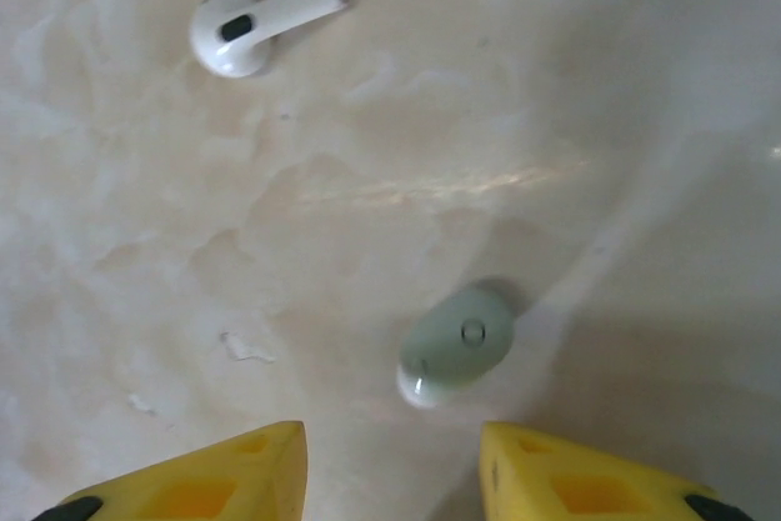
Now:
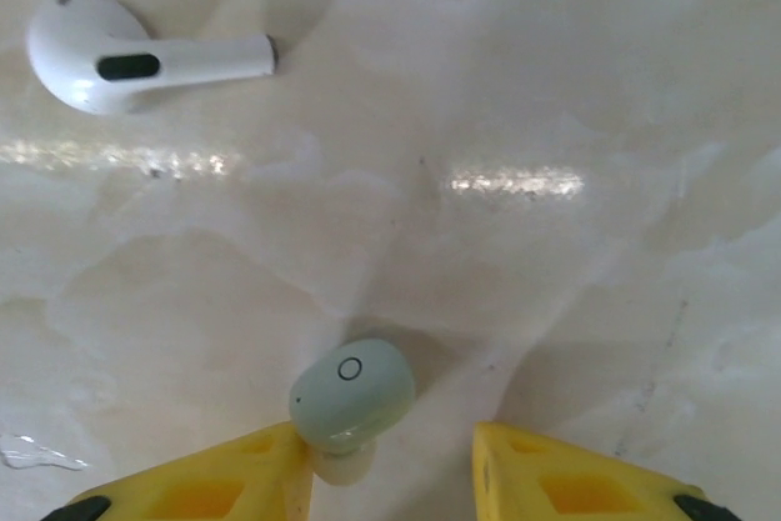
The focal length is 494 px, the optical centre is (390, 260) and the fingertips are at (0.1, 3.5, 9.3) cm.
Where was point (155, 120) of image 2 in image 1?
[280, 74]
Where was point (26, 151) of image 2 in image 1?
[213, 121]
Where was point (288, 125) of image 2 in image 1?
[366, 48]
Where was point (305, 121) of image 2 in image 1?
[379, 40]
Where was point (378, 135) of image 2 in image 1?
[439, 32]
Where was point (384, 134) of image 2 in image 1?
[444, 29]
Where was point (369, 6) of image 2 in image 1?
out of view
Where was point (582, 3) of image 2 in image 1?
out of view
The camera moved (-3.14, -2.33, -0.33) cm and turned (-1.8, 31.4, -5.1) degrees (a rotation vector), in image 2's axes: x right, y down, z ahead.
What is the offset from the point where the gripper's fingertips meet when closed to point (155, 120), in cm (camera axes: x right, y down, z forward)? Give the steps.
Same point in image 1: (280, 74)
Lens distortion: small
Without the rotation = (280, 74) rotated by (1.8, -31.4, 5.1) degrees = (-63, -39)
Shift in x = -63 - 155 = -218 px
Pixels from centre = -63 - 390 = -453 px
Depth = (focal length × move right - pixels from centre × move ahead) / shift = (494 × (-3.14) - (-453) × (-0.33)) / (-218) = (-1551.16 - 149.49) / (-218) = -1700.65 / (-218) = 7.8 cm
Right of the camera = (x - centre x) × depth / focal length = (155 - 390) × 7.8 / 494 = -3.7 cm
Down from the camera = (y - centre y) × depth / focal length = (120 - 260) × 7.8 / 494 = -2.2 cm
From the fingertips = (right, down, depth) - fingertips = (-3.7, -2.2, 7.8) - (0.1, 3.5, 9.3) = (-3.8, -5.7, -1.5) cm
Would the fingertips close on that exact spot? no
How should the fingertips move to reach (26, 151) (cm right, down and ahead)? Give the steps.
Same point in image 1: (213, 121)
Lens distortion: small
Without the rotation = (213, 121) rotated by (1.8, -31.4, 5.1) degrees = (-203, -8)
Shift in x = -203 - 26 = -229 px
Pixels from centre = -203 - 390 = -593 px
Depth = (focal length × move right - pixels from centre × move ahead) / shift = (494 × (-3.14) - (-593) × (-0.33)) / (-229) = (-1551.16 - 195.69) / (-229) = -1746.85 / (-229) = 7.6 cm
Right of the camera = (x - centre x) × depth / focal length = (26 - 390) × 7.6 / 494 = -5.6 cm
Down from the camera = (y - centre y) × depth / focal length = (151 - 260) × 7.6 / 494 = -1.7 cm
From the fingertips = (right, down, depth) - fingertips = (-5.6, -1.7, 7.6) - (0.1, 3.5, 9.3) = (-5.7, -5.2, -1.7) cm
Would the fingertips close on that exact spot? no
